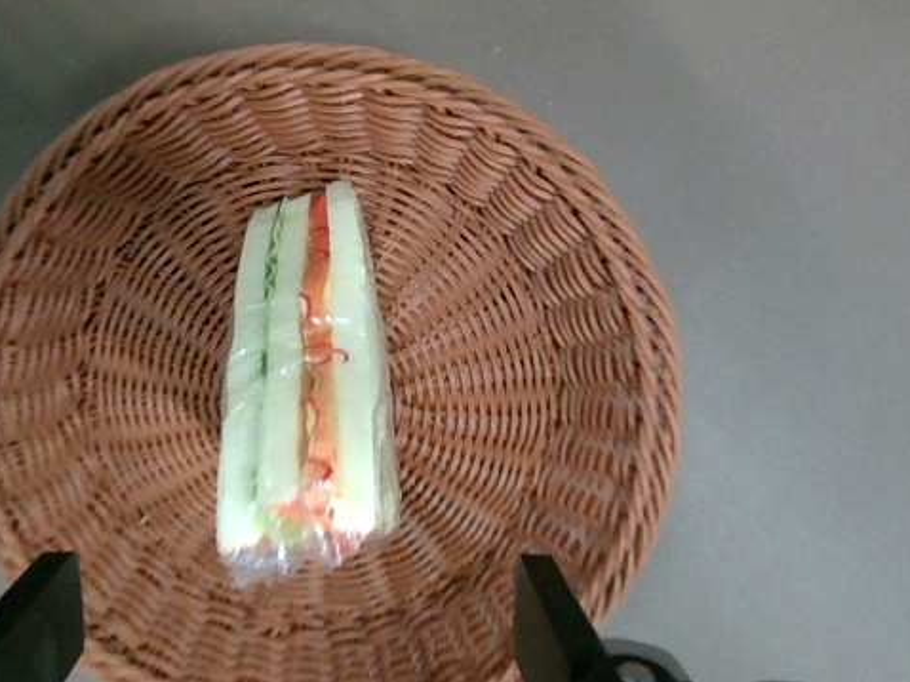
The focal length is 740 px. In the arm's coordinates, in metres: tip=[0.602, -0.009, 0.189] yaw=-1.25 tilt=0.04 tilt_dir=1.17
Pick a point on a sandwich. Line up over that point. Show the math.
Sandwich: pixel (307, 383)
Spot straight below the gripper: (324, 473)
Error right in the image ~ -0.007 m
Error up in the image ~ 0.023 m
Image right, in the arm's axes = (cos(yaw), sin(yaw)) = (cos(-1.25), sin(-1.25)) = (0.315, -0.949)
Image up, in the arm's axes = (-sin(yaw), cos(yaw)) = (0.949, 0.315)
Move = error right * image right + error up * image up = -0.007 * (0.315, -0.949) + 0.023 * (0.949, 0.315) = (0.020, 0.014) m
New position = tip + move = (0.602, -0.009) + (0.020, 0.014) = (0.622, 0.005) m
Length of the move = sqrt(0.020**2 + 0.014**2) = 0.024 m
Lined up before moving (within 0.02 m)? 0.024 >= 0.02, so no
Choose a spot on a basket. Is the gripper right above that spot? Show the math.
Basket: pixel (545, 336)
Spot straight below the gripper: (324, 473)
Error right in the image ~ 0.090 m
Error up in the image ~ 0.025 m
Image right, in the arm's axes = (cos(yaw), sin(yaw)) = (cos(-1.25), sin(-1.25)) = (0.315, -0.949)
Image up, in the arm's axes = (-sin(yaw), cos(yaw)) = (0.949, 0.315)
Move = error right * image right + error up * image up = 0.090 * (0.315, -0.949) + 0.025 * (0.949, 0.315) = (0.052, -0.078) m
New position = tip + move = (0.602, -0.009) + (0.052, -0.078) = (0.654, -0.087) m
Length of the move = sqrt(0.052**2 + (-0.078)**2) = 0.094 m
Lined up (within 0.02 m)? 0.094 >= 0.02, so no
